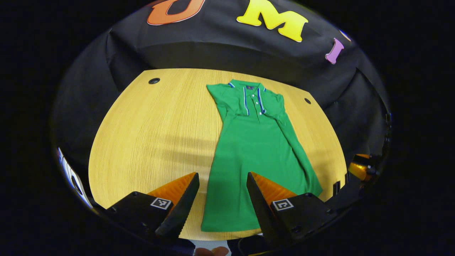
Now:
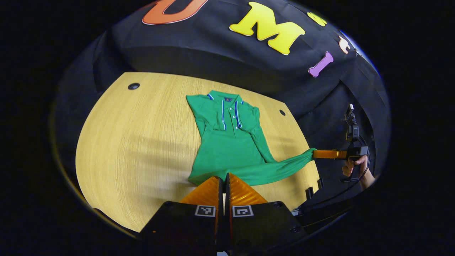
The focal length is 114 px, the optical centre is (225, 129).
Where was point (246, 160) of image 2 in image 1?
[272, 147]
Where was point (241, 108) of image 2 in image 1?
[264, 95]
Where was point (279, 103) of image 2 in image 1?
[303, 92]
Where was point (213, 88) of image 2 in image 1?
[233, 77]
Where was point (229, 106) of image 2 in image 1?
[251, 93]
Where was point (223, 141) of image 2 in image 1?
[247, 127]
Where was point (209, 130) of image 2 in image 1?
[231, 115]
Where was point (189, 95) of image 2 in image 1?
[209, 84]
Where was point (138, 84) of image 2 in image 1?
[158, 79]
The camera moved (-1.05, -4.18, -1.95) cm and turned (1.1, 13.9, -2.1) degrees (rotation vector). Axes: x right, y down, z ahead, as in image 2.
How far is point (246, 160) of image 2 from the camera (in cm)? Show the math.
Same point in image 1: (272, 147)
Lens distortion: too large to triangulate
Depth by eye ≈ 32.9 cm
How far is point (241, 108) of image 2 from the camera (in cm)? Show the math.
Same point in image 1: (264, 95)
Lens distortion: too large to triangulate
Depth by eye ≈ 47.6 cm
